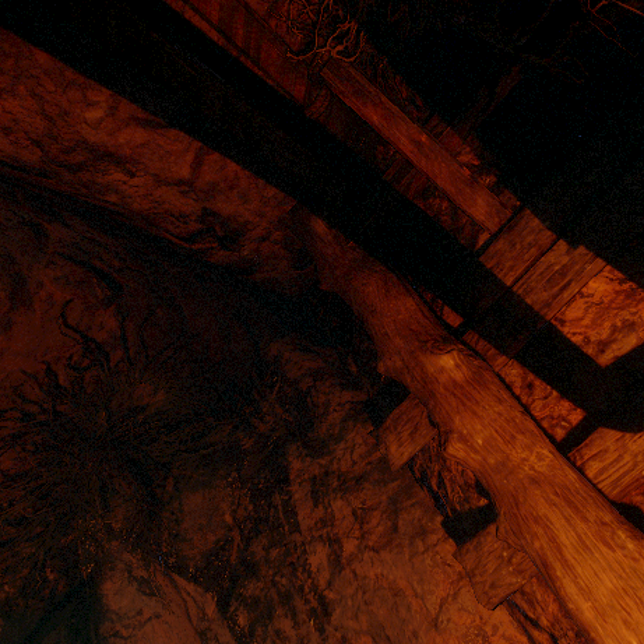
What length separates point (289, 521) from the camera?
121 inches

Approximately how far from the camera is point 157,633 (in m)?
3.59

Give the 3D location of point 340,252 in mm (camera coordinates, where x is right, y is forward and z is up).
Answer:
(114, 2597, 418)

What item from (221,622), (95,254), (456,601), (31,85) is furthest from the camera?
(221,622)

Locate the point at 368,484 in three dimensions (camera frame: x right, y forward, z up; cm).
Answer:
(30, 287, -100)

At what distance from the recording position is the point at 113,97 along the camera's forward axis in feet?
7.09

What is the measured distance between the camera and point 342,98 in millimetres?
2218

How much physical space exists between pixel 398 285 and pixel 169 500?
90.0 inches

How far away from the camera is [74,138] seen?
2252 millimetres

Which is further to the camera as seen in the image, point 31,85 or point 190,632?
point 190,632

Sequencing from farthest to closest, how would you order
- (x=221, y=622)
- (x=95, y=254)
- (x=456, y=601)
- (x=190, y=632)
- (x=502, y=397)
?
(x=190, y=632), (x=221, y=622), (x=95, y=254), (x=456, y=601), (x=502, y=397)

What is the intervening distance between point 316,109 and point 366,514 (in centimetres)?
234

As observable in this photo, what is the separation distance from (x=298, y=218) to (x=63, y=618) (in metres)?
3.42

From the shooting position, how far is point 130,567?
357 cm

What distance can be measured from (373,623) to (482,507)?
94cm

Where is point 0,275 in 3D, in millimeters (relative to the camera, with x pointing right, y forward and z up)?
(-1717, 2541, 262)

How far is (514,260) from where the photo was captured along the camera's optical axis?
218cm

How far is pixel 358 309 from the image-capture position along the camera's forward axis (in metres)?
2.44

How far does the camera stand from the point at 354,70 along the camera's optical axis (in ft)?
7.07

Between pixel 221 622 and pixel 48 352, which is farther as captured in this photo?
pixel 221 622

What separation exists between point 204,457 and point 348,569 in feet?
4.52

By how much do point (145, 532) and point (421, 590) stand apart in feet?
5.08
